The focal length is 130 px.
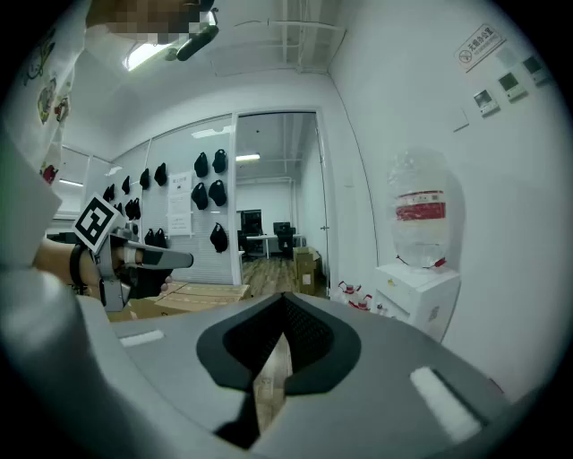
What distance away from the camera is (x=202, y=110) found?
1.214 meters

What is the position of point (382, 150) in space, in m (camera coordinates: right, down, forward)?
(0.665, -0.527, 0.742)

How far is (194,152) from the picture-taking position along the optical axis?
1202 mm

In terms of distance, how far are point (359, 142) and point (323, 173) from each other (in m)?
0.437

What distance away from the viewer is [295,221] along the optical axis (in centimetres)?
442.9

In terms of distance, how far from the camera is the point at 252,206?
14.519 ft

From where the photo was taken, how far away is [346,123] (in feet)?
3.690

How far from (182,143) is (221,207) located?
99.6 cm

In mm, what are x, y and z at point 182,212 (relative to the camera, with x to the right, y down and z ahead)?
(-1062, -141, 1185)

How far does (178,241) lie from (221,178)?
790 millimetres

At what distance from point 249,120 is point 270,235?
3272 mm

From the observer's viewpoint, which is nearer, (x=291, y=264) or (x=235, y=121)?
(x=235, y=121)

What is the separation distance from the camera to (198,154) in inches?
47.31

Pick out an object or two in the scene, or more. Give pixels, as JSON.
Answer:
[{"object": "dispenser", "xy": [416, 287]}]

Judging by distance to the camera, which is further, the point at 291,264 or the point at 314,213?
the point at 291,264

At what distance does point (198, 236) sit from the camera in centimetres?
119.3

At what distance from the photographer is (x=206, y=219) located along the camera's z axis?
1.193 meters
